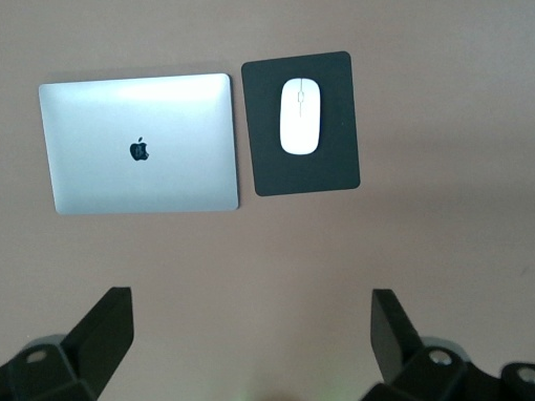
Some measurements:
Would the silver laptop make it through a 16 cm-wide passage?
nope
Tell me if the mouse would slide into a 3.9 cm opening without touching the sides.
nope
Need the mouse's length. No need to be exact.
11 cm
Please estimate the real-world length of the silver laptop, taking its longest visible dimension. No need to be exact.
30 cm
